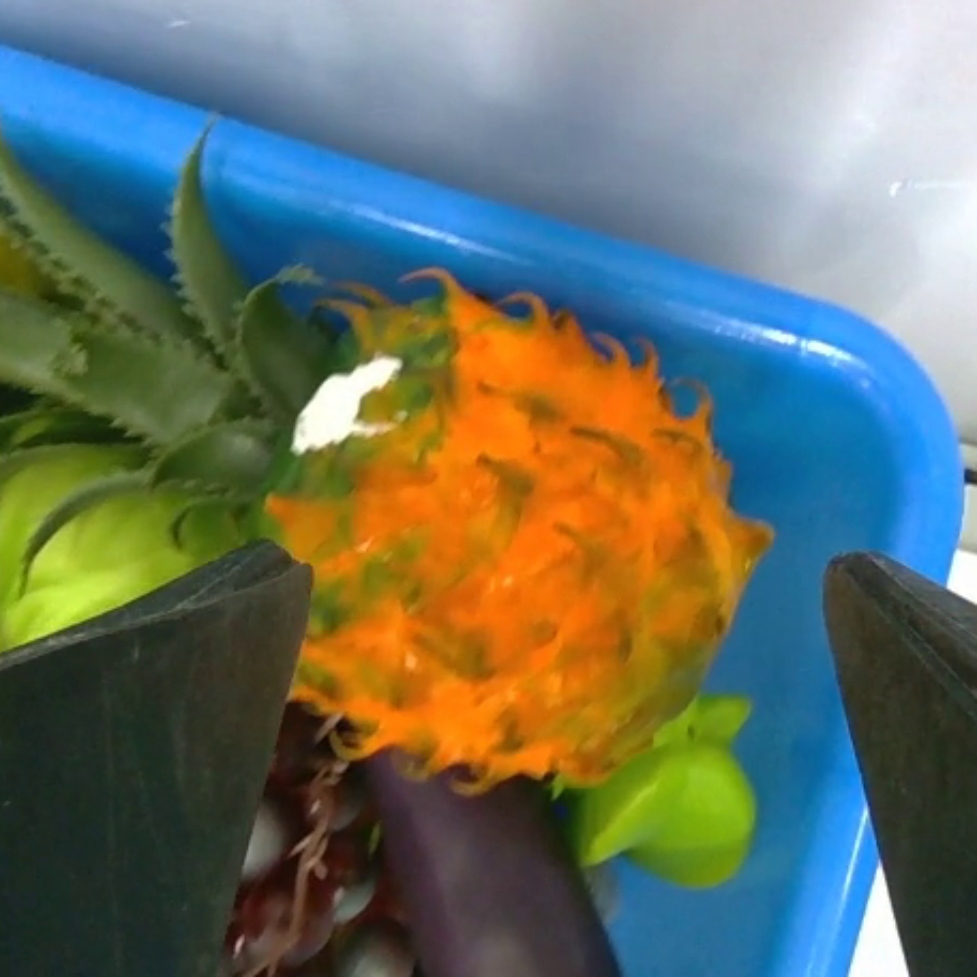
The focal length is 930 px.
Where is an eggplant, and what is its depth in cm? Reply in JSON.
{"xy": [493, 890], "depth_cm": 22.3}
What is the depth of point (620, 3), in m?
0.181
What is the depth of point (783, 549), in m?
0.235
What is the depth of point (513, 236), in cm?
19.8
